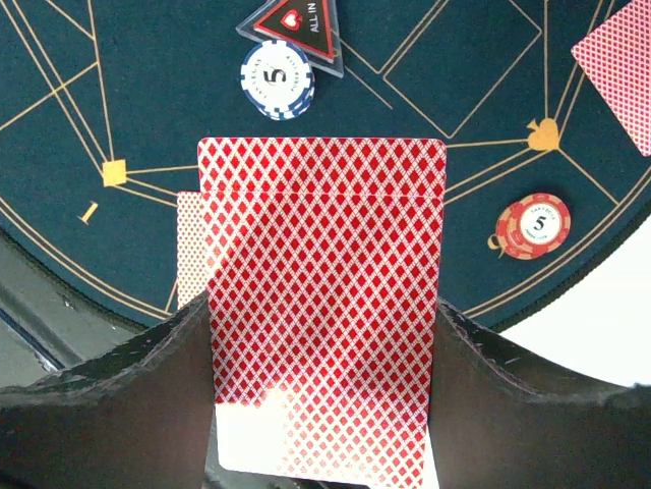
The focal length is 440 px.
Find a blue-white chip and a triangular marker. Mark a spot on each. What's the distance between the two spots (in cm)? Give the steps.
Blue-white chip: pixel (276, 78), depth ≈ 25.2 cm
Triangular marker: pixel (293, 25), depth ≈ 26.8 cm
Gap across the image ≈ 4.0 cm
Depth gap = 26.8 - 25.2 = 1.6 cm
Total distance = √(gap across the image² + depth gap²) = √(4.0² + 1.6²) = 4.3 cm
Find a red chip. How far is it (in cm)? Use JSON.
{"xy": [533, 225], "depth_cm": 28.8}
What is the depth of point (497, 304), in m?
0.30
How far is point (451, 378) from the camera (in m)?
0.10
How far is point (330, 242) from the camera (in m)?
0.11
